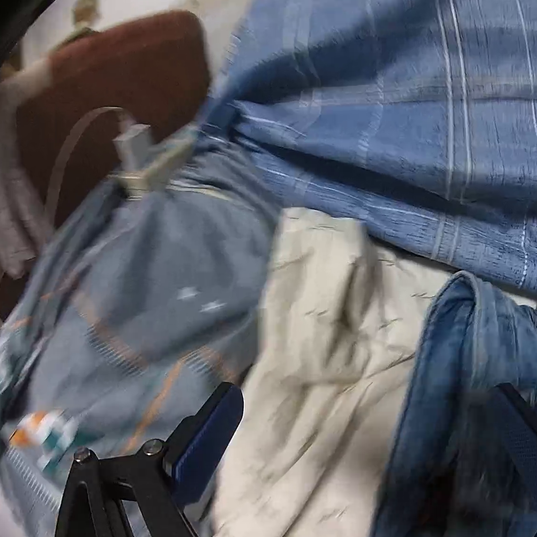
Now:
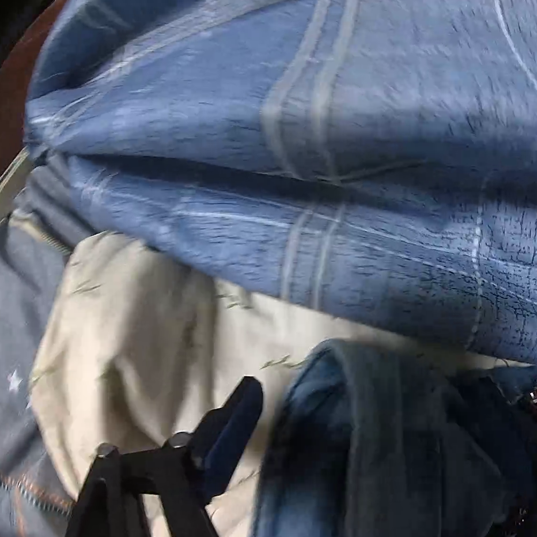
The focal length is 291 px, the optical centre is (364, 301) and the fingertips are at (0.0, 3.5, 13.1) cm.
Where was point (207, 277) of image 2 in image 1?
[377, 246]
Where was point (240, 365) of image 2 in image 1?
[398, 294]
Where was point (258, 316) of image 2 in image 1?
[405, 272]
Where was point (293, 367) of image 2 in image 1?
[429, 296]
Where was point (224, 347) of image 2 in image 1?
[388, 285]
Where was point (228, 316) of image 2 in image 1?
[388, 270]
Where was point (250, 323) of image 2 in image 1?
[401, 275]
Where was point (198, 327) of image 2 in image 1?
[374, 272]
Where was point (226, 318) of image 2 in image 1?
[387, 271]
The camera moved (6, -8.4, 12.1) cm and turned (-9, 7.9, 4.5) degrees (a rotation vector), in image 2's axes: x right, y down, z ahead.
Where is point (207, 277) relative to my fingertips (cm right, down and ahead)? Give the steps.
Same point in image 1: (377, 246)
Lens distortion: too large to triangulate
Depth ≈ 15.4 cm
Right of the camera ≈ -9.3 cm
Down from the camera ≈ -1.5 cm
From the fingertips = (right, down, depth) − fingertips = (-9.3, -1.5, 15.4) − (0.0, 3.5, 13.1) = (-9.3, -5.0, 2.3) cm
Between the fingers? no
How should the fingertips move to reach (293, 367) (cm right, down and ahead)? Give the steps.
Same point in image 1: (429, 296)
Lens distortion: small
Corrected for the turn = (429, 296) rotated by (9, -7.9, -4.5) degrees = (386, 247)
Parallax in y = 247 − 367 = -120 px
Pixels from centre = 247 − 301 = -54 px
Depth = (focal length × move down − pixels from centre × move ahead) ÷ parallax = (291 × (-8.4) − (-54) × 12.1) ÷ (-120) = (-2444.4 − (-653.4)) ÷ (-120) = -1791 ÷ (-120) = 14.9 cm
Right of the camera ≈ -3.8 cm
Down from the camera ≈ 3.5 cm
From the fingertips = (right, down, depth) − fingertips = (-3.8, 3.5, 14.9) − (0.0, 3.5, 13.1) = (-3.8, 0.0, 1.8) cm
Between the fingers? no
